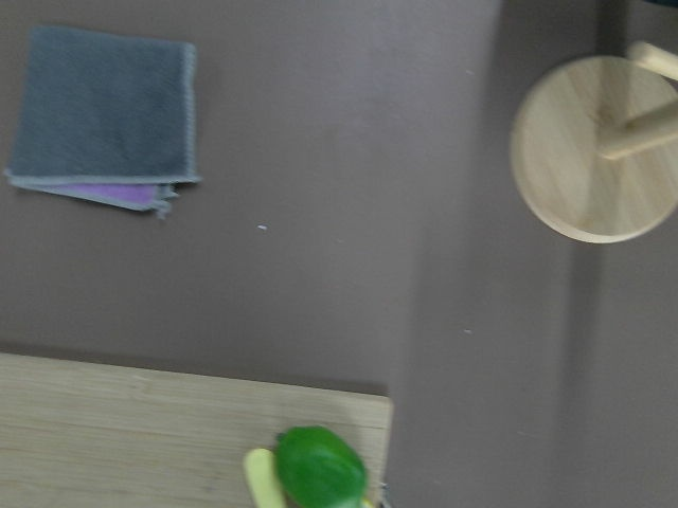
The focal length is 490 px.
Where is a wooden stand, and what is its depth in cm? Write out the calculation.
Position in the image: (594, 145)
Opposite edges: (594, 57), (594, 241)
Size in the image = 241 - 57 = 184 px
Physical size ≈ 14.4 cm
Depth = focal length · physical size / size in the image = 490 · 14.4 / 184 = 38.3 cm
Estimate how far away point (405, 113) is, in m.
0.386
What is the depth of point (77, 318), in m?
0.366
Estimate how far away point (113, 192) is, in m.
0.364
